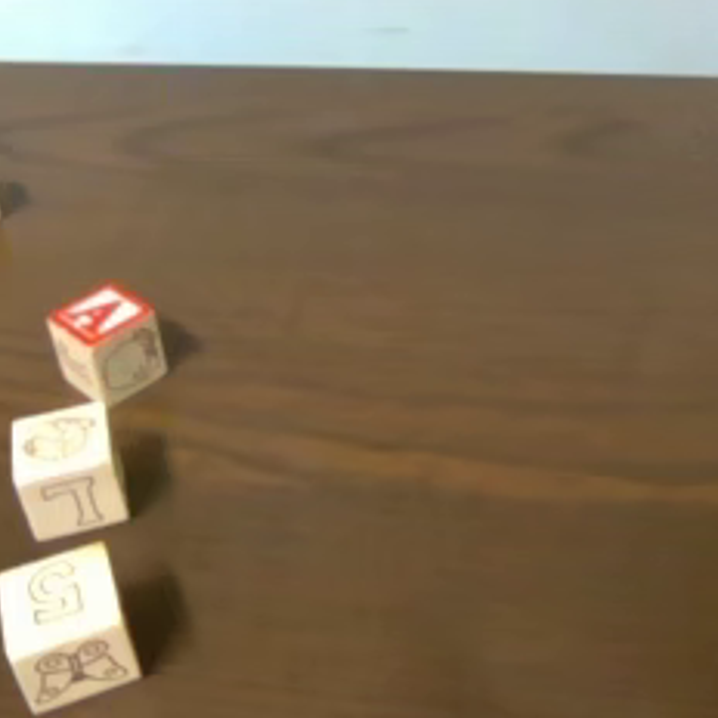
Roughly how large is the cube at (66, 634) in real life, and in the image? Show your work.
Actual size ≈ 3.8 cm
Endpoints: (43, 562), (86, 695)
Apparent size = sqrt((86 - 43)^2 + (695 - 562)^2) = 140 px
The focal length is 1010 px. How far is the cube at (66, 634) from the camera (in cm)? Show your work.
Depth = focal length * actual size / apparent size = 1010 * 3.8 / 140 = 27.4 cm
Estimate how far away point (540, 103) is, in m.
0.57
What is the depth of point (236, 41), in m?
0.65
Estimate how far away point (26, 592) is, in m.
0.27
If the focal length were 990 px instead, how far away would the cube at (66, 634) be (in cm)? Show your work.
Depth = focal length * actual size / apparent size = 990 * 3.8 / 140 = 26.9 cm
